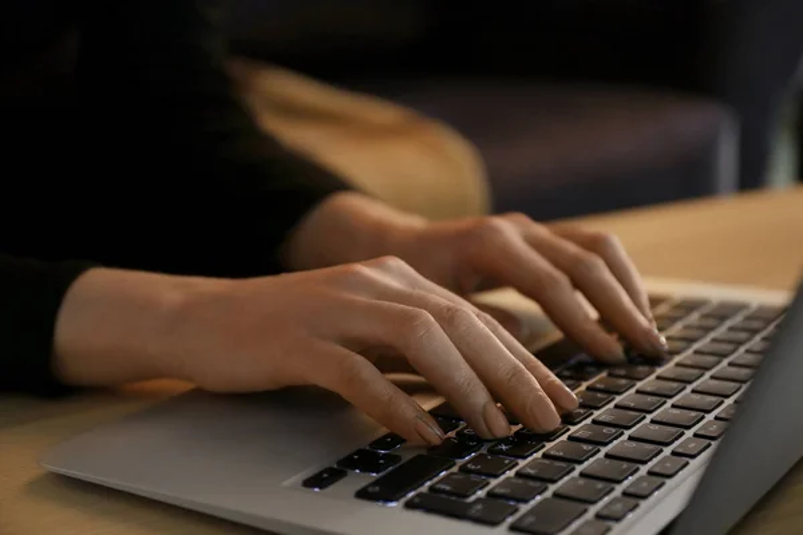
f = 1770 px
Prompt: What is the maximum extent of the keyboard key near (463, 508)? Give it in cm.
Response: ~3.1cm

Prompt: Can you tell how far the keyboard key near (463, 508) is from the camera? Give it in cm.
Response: ~51.7cm

